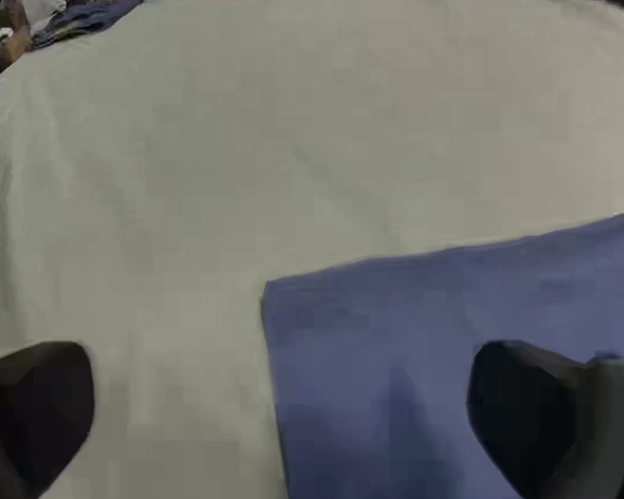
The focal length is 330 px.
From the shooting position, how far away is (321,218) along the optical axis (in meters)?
0.189

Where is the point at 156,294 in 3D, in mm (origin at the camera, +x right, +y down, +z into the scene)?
(-83, 27, 168)

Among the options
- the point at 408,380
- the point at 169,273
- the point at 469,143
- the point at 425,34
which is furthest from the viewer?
the point at 425,34

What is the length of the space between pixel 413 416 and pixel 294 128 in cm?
20.2

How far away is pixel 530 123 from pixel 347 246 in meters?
0.194

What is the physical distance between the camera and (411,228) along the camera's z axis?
0.181 m

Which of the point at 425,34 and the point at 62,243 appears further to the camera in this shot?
the point at 425,34

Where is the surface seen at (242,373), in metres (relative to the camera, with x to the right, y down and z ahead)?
(-0.030, 0.057, 0.145)

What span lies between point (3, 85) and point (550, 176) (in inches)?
32.65

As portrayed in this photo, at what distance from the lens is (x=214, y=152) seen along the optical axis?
0.750ft

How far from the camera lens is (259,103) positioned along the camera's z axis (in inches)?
10.25

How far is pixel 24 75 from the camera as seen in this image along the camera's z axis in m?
0.400

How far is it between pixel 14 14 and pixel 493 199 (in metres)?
4.916

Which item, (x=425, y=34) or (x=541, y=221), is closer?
(x=541, y=221)

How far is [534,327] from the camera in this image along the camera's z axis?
0.458 ft

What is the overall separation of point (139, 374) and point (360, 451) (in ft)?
0.348

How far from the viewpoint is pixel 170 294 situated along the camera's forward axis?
16.8 centimetres

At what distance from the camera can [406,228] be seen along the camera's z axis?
0.595ft

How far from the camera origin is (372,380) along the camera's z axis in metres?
0.137

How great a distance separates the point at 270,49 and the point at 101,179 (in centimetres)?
23.4

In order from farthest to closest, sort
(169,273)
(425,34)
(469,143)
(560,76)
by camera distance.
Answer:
(425,34) > (560,76) > (469,143) > (169,273)

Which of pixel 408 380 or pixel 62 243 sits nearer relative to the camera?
pixel 408 380

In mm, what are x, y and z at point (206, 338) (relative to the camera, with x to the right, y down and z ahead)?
(-49, 45, 154)
